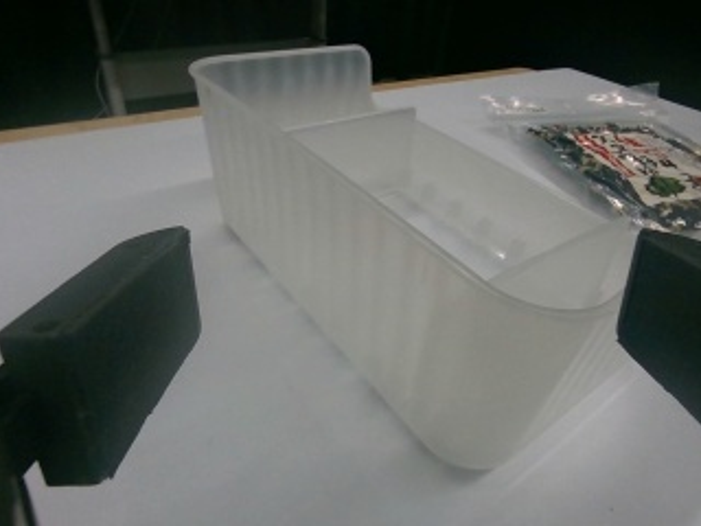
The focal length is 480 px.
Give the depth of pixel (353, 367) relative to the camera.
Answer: 21.2cm
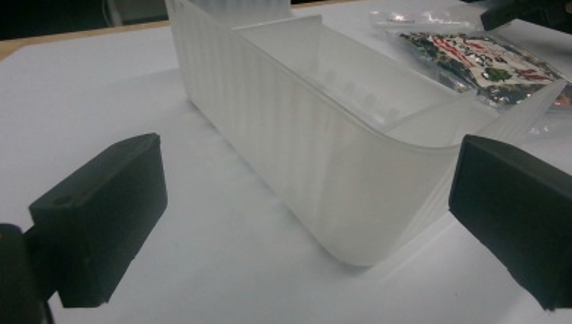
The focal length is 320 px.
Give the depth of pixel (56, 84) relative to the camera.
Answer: 28.3cm
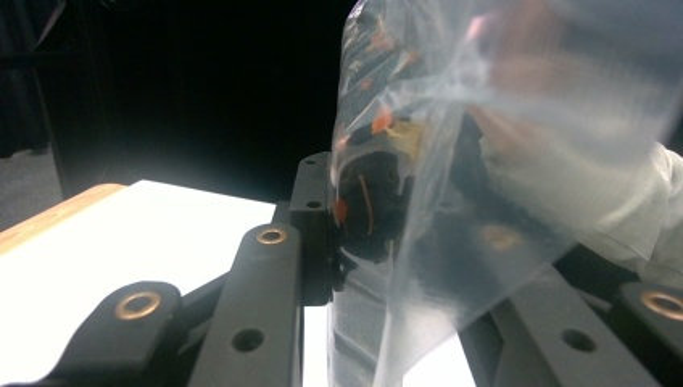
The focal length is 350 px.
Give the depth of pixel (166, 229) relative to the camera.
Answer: 45.6cm
